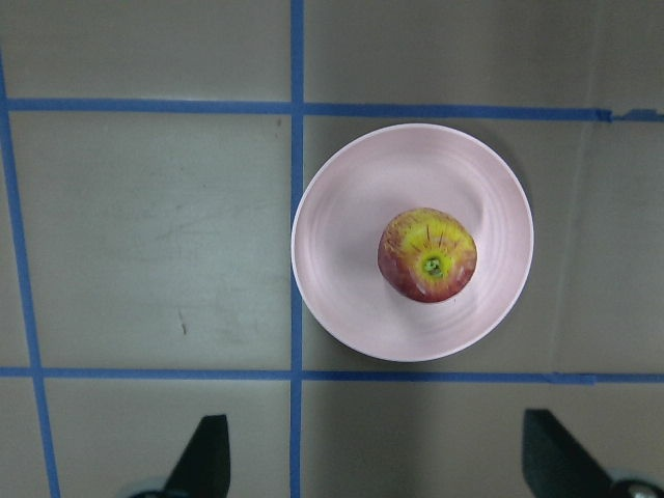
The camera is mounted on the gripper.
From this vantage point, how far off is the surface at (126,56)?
37.8 cm
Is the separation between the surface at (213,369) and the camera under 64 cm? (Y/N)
Y
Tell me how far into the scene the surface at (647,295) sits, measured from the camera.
43.2 cm
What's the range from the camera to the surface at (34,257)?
41.8 cm
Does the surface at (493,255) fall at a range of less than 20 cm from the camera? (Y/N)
N
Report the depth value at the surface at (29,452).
46.7 cm
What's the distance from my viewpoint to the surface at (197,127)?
39.2 cm
